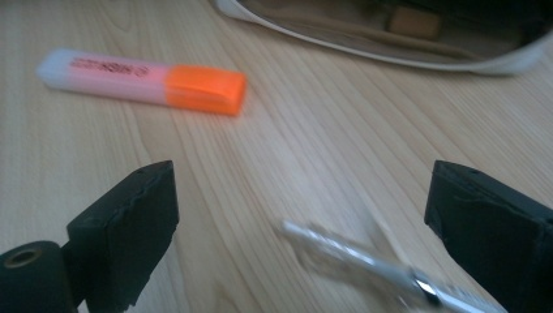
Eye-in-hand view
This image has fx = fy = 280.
Input: Does the orange highlighter at [140, 81] fit in 0.42 inches of space side to side?
Output: no
Input: Actual length of the orange highlighter at [140, 81], please. Use inches. A rough figure will do. Digits only.
Output: 5
Input: Compute the norm of the vector from the orange highlighter at [140, 81] to the table at [274, 162]. Use inches. A rough figure will do. Digits only.
Output: 3
Input: Tell me the distance from the viewpoint to the table at [274, 162]. Use inches. A rough figure will do. Digits only.
Output: 6
Input: How far from the camera would you say the orange highlighter at [140, 81] is in inches? A rough figure will do. Digits only.
Output: 6
